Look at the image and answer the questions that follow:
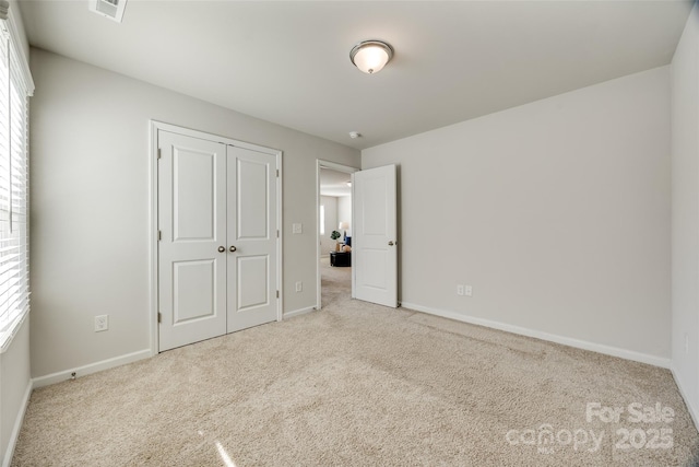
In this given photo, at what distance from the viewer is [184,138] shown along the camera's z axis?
8.81 ft

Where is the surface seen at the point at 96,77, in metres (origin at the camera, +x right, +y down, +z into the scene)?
(-2.00, -1.23, 2.23)

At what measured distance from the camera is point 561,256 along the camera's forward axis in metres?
2.71

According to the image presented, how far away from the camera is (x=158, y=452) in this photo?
4.69ft

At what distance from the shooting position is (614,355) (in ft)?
8.00

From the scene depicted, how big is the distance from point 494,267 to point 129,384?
3479 millimetres

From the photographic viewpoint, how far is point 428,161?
3.73m

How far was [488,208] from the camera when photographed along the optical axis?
3189mm

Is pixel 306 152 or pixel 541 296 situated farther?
pixel 306 152

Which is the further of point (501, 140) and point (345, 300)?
point (345, 300)

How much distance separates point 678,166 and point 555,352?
169cm

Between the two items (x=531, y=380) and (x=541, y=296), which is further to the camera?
(x=541, y=296)

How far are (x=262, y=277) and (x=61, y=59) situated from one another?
8.00ft

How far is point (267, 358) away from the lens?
8.07ft

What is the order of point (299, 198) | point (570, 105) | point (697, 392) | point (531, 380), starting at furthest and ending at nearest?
point (299, 198) → point (570, 105) → point (531, 380) → point (697, 392)

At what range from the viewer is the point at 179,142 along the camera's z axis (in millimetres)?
2656

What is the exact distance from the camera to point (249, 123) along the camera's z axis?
3.18 metres

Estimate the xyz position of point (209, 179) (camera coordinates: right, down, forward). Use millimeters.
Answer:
(-1418, -541, 2852)

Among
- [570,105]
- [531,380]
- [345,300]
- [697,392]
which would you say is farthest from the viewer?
[345,300]

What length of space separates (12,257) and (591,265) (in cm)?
416

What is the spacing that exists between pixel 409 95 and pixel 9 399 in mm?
3398

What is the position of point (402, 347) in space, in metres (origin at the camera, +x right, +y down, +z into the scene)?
(0.50, 1.08, 2.68)

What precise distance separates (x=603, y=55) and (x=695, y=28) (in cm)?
47
